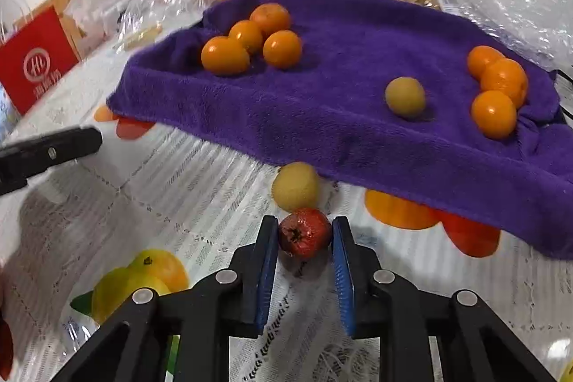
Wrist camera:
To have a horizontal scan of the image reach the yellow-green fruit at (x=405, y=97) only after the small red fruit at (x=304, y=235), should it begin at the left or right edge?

left

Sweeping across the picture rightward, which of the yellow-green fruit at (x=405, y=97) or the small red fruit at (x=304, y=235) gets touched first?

the small red fruit

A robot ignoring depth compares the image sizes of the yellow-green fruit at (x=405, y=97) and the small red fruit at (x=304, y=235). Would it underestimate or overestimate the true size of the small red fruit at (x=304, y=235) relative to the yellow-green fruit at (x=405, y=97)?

overestimate

